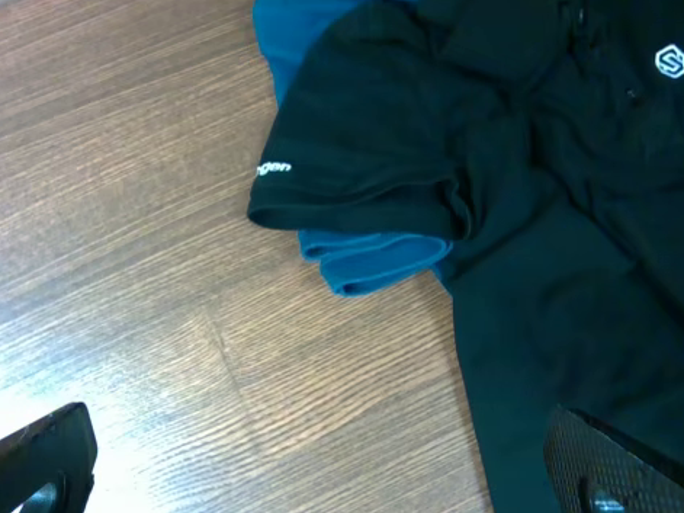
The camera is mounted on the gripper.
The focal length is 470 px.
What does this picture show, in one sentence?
A dark short-sleeved shirt with white logos lies on top of a blue garment on a wood-grain surface, with two dark gripper fingers visible at the bottom corners.

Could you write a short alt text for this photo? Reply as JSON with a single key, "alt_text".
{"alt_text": "A dark short-sleeved shirt lying over a blue garment on a wood-grain surface, with gripper fingers at the bottom corners."}

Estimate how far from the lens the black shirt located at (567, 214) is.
273 mm.

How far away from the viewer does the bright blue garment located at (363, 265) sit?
272 mm.

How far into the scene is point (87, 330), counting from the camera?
284 mm.

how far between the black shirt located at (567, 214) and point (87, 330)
294 mm.

